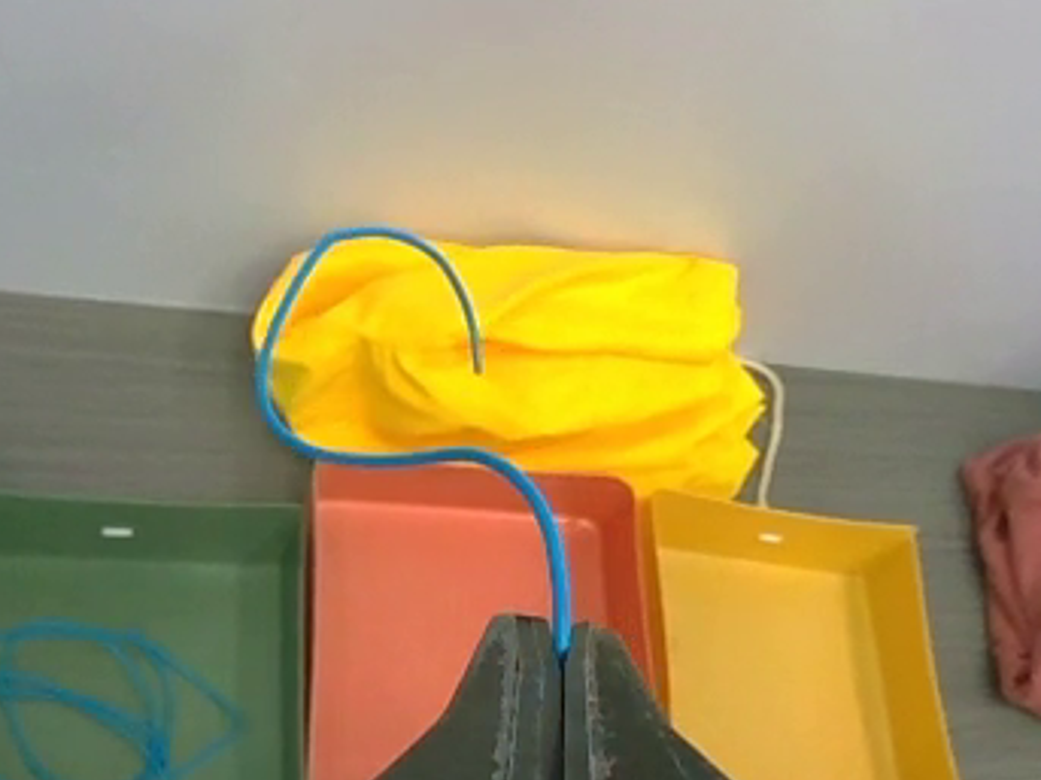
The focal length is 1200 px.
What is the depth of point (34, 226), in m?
0.661
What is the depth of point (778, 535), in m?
0.759
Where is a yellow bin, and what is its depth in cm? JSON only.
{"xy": [796, 614], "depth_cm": 77.6}
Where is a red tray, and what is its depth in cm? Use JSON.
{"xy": [423, 553], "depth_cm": 69.1}
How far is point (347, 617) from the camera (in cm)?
65.8
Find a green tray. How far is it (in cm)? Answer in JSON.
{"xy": [207, 578], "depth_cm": 65.5}
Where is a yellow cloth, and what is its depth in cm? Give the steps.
Location: (614, 374)
Edge pixels: (278, 355), (751, 377)
Span in pixels = √((751 - 278)² + (377 - 355)²) = 474 px
Physical span ≈ 28.7 cm
Depth = focal length · physical span / span in pixels = 1200 · 28.7 / 474 = 72.7 cm
